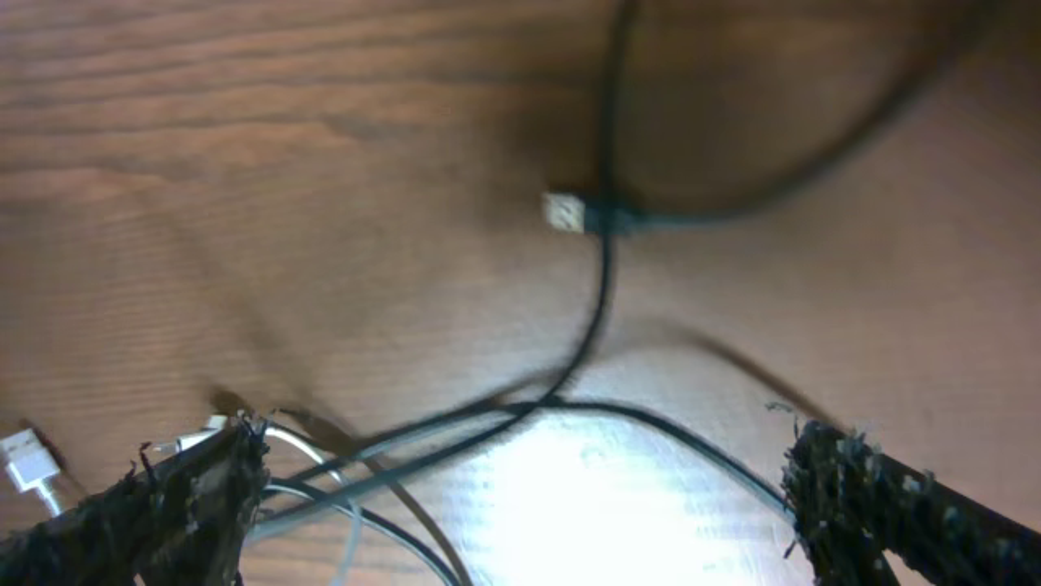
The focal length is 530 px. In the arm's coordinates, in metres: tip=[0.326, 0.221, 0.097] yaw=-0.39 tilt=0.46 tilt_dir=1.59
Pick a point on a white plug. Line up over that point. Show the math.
White plug: at (34, 469)
Where the gripper would land: (572, 378)
Offset right in the image ≈ -0.252 m
Offset up in the image ≈ -0.053 m
Image right, in the arm's axes = (cos(yaw), sin(yaw)) = (cos(-0.39), sin(-0.39)) = (0.925, -0.380)
Image up, in the arm's axes = (-sin(yaw), cos(yaw)) = (0.380, 0.925)
Move = offset right · image right + offset up · image up = -0.252 · (0.925, -0.380) + (-0.053) · (0.380, 0.925) = (-0.253, 0.047) m
Goal = tip + move = (0.326, 0.221) + (-0.253, 0.047) = (0.073, 0.268) m
Distance to move = √((-0.253)² + 0.047²) = 0.257 m
Lined up to begin with (within 0.02 m)? 0.257 ≥ 0.02, so no
